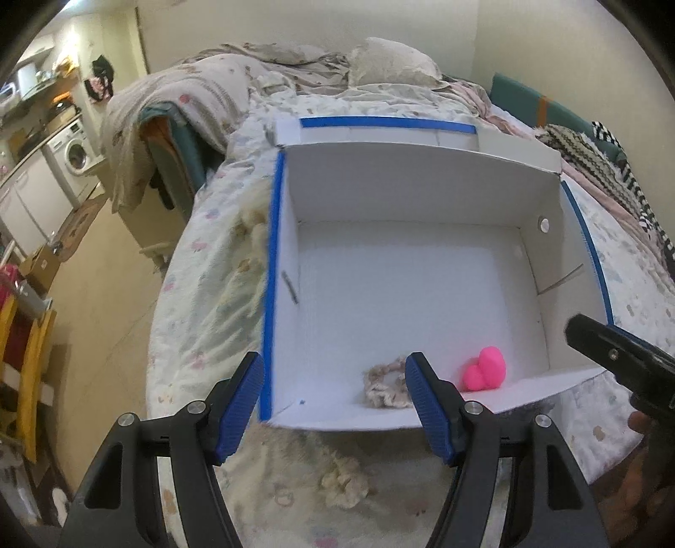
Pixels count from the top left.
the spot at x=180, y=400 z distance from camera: 0.23 m
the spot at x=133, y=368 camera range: 0.71 m
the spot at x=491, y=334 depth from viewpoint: 0.26 m
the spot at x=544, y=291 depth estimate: 0.27 m
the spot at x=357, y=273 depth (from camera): 0.29 m
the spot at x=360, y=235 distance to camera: 0.31 m
